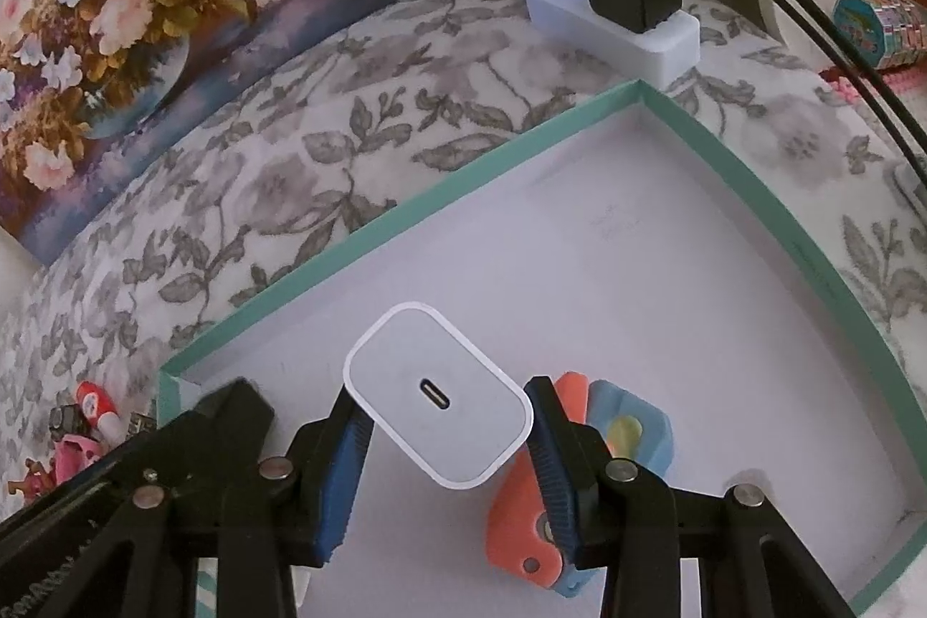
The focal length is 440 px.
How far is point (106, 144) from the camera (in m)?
0.359
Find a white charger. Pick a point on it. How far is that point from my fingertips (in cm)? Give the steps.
Where the fingertips would meet: pixel (446, 390), depth ≈ 12.9 cm
White charger: pixel (421, 380), depth ≈ 9.3 cm
Forward = object depth − fingertip depth = 9.3 − 12.9 = -3.6 cm
Right of the fingertips ≈ -0.6 cm
Down from the fingertips ≈ -1.2 cm
Total distance = √(forward² + right² + down²) = √((-3.6)² + (-0.6)² + (-1.2)²) = 3.8 cm
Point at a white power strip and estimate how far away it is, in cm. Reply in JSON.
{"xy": [659, 53], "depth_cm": 18.8}
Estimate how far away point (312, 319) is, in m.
0.210
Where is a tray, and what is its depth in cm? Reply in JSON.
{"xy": [612, 244], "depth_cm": 17.3}
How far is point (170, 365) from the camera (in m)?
0.201
